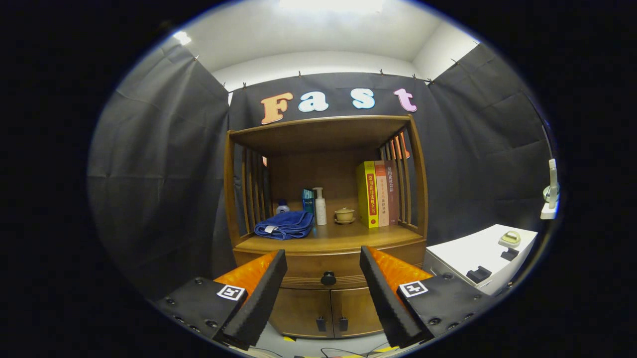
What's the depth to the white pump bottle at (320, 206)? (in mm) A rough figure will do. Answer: That's 763 mm.
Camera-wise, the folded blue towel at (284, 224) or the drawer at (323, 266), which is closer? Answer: Pretty sure it's the drawer.
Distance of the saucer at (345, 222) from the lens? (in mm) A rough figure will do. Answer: Approximately 721 mm.
